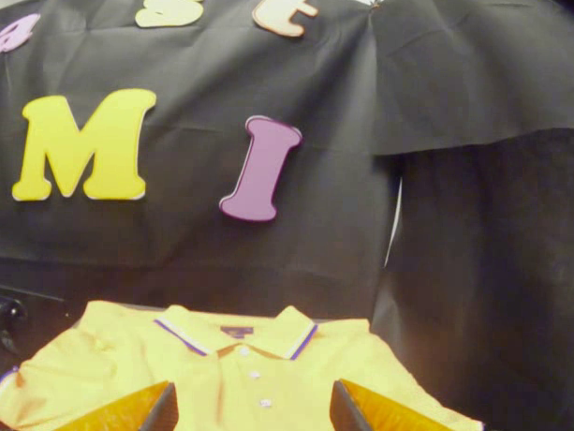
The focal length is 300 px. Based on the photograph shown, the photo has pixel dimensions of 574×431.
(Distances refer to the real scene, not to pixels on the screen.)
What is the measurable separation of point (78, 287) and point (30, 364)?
564 millimetres

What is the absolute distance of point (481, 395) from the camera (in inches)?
14.62

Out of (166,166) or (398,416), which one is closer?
(398,416)

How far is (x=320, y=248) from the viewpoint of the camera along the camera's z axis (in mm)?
723

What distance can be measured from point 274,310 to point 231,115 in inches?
22.18

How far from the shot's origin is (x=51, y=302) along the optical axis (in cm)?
31.9

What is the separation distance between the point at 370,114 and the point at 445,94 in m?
0.24

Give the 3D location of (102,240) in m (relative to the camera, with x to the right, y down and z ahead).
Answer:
(-0.432, 0.050, 0.615)

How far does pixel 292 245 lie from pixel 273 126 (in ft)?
1.09

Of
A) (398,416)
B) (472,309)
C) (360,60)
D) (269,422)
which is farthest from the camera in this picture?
(360,60)

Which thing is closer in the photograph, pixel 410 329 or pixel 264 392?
pixel 264 392

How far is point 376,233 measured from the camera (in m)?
0.71

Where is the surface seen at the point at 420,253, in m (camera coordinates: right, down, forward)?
(0.299, 0.085, 0.620)

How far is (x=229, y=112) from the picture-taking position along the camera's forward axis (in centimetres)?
67.6

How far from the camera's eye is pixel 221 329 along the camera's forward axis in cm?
28.3

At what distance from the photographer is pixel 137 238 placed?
64.0cm

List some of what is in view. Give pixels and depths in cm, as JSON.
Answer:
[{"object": "flat yellow cotton polo shirt", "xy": [234, 415], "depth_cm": 14.2}]

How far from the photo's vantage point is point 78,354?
0.563ft
